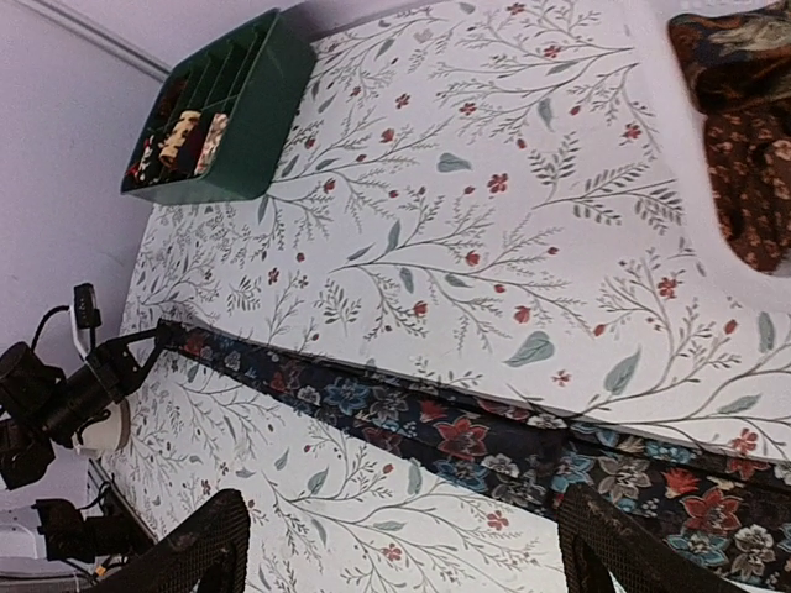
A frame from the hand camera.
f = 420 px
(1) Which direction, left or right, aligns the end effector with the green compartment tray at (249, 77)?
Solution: Left
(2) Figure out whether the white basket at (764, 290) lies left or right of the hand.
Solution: Right
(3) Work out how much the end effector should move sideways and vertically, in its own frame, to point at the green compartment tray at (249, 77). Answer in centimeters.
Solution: Left 15.6 cm, then up 12.9 cm
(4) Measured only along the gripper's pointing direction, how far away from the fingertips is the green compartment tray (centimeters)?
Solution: About 38.4 cm
